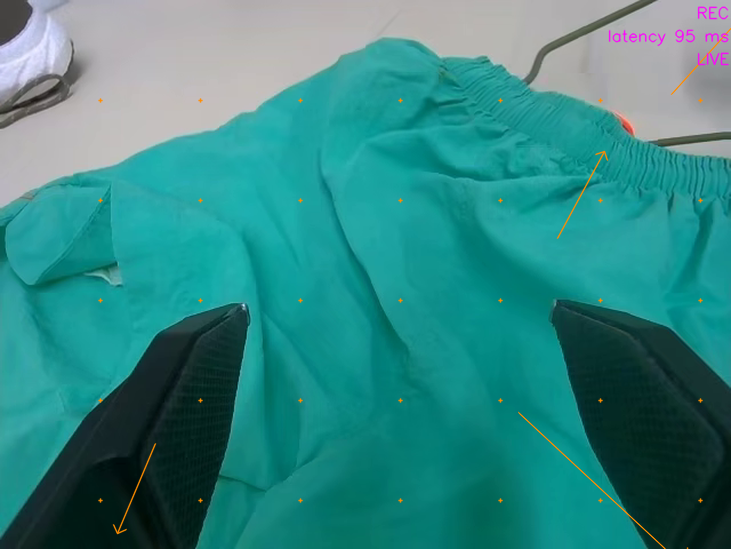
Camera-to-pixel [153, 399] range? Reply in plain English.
The z-distance from the camera to pixel [153, 399] is 64 millimeters.
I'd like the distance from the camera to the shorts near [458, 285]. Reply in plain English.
Looking through the camera, the shorts near [458, 285] are about 175 millimeters away.
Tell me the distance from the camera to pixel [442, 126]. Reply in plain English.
Pixel [442, 126] sits 212 millimeters from the camera.
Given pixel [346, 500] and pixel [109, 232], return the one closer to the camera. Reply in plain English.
For pixel [346, 500] versus pixel [109, 232], closer to the camera is pixel [346, 500].
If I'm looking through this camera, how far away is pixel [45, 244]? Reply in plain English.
The image puts pixel [45, 244] at a depth of 202 millimeters.
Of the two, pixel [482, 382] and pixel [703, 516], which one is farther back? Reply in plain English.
Of the two, pixel [482, 382] and pixel [703, 516], the farther is pixel [482, 382].
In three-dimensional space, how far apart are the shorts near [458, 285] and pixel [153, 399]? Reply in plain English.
The segment joining the shorts near [458, 285] and pixel [153, 399] has a length of 130 millimeters.
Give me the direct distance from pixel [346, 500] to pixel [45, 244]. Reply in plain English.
A straight line from pixel [346, 500] to pixel [45, 244] would be 175 millimeters long.
